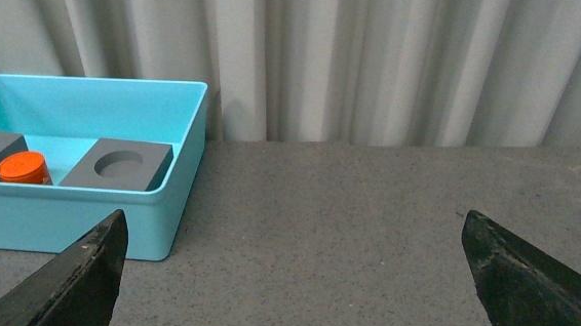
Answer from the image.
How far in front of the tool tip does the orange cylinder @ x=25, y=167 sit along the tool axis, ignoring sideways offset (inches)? 10.8 in.
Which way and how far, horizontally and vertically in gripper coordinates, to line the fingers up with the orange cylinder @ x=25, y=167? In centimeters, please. Left: 24.9 cm; down: 18.0 cm.
